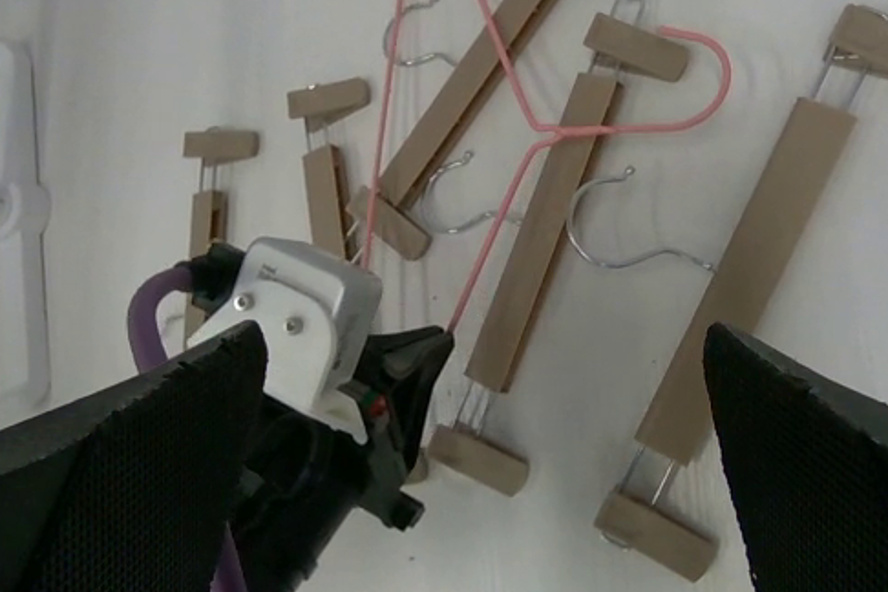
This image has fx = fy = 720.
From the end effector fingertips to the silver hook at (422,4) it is 0.388 m.
